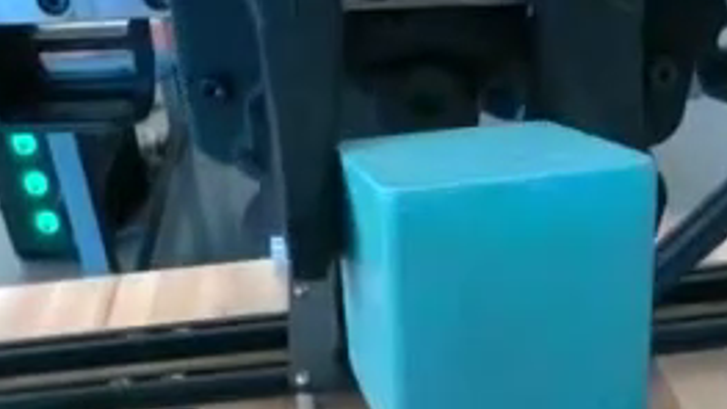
For this image, is the spot at column 606, row 241 less than 22 centimeters away from the camera? Yes or no?
Yes

Roughly how far is the spot at column 81, row 399 from the spot at column 606, row 241 in the actual scene?
I get 55.8 centimeters.

Work out how far the spot at column 31, row 20 is from the camera's viewpoint.
The camera is 18.0 centimeters from the spot at column 31, row 20.

